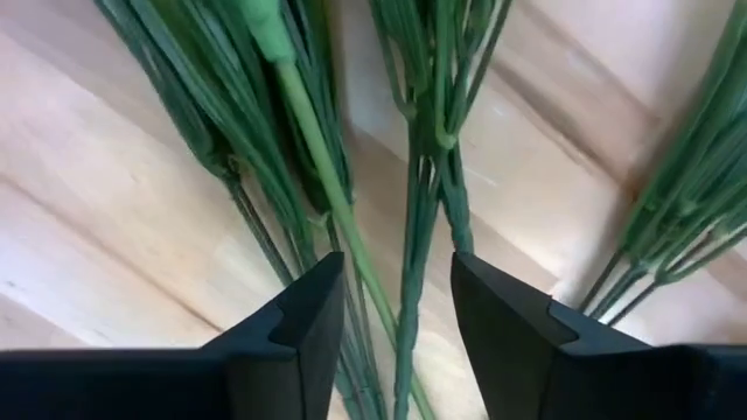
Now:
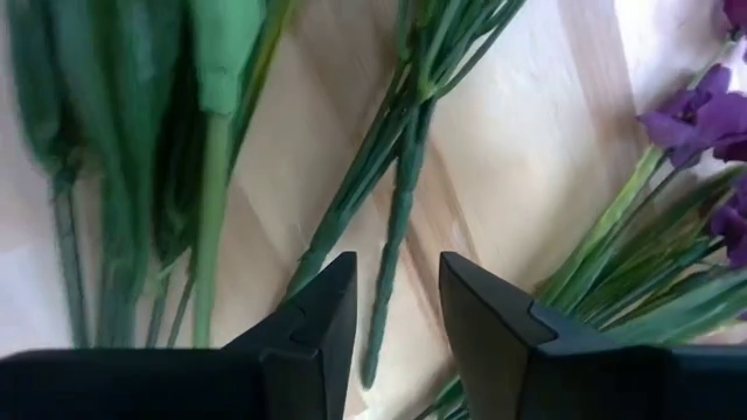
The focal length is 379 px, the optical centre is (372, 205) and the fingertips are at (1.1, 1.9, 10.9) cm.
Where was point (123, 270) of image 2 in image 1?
[296, 225]
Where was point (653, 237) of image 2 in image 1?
out of view
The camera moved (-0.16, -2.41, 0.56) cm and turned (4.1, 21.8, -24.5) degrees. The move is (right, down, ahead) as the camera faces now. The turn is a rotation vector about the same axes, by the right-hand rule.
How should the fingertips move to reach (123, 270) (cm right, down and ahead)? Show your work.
Match in image 1: (296, 225)
Lens distortion: small
With the camera's turn undone = (296, 225) rotated by (-4.1, -21.8, 24.5) degrees = (121, 184)
Shift in y = 184 - 270 = -86 px
Pixels from centre = 184 - 205 = -21 px
Depth = (focal length · move down - pixels from centre · move ahead) / shift = (379 · (-2.41) - (-21) · 0.56) / (-86) = (-913.39 - (-11.76)) / (-86) = -901.63 / (-86) = 10.5 cm
Right of the camera = (x - centre x) · depth / focal length = (123 - 372) · 10.5 / 379 = -6.9 cm
Down from the camera = (y - centre y) · depth / focal length = (270 - 205) · 10.5 / 379 = 1.8 cm
From the fingertips = (right, down, depth) - fingertips = (-6.9, 1.8, 10.5) - (1.1, 1.9, 10.9) = (-8.0, -0.1, -0.4) cm
If I closed now, would that point be between the fingertips? no
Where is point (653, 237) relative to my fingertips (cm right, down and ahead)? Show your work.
Match in image 1: out of view, so can't triangulate
Depth by eye ≈ 13.7 cm
Right of the camera = (x - centre x) · depth / focal length = (653 - 372) · 13.7 / 379 = 10.2 cm
Down from the camera = (y - centre y) · depth / focal length = (237 - 205) · 13.7 / 379 = 1.2 cm
From the fingertips = (right, down, depth) - fingertips = (10.2, 1.2, 13.7) - (1.1, 1.9, 10.9) = (9.1, -0.7, 2.8) cm
If I closed now, would that point be between the fingertips? no
